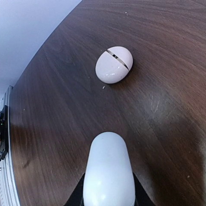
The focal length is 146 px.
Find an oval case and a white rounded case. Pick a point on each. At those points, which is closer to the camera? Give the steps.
Oval case: pixel (114, 64), depth ≈ 16.7 cm
White rounded case: pixel (108, 165), depth ≈ 7.3 cm
Depths: 7.3 < 16.7
Closer to the camera: white rounded case
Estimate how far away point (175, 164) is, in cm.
10.8
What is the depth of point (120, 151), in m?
0.084
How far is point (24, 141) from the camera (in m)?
0.270
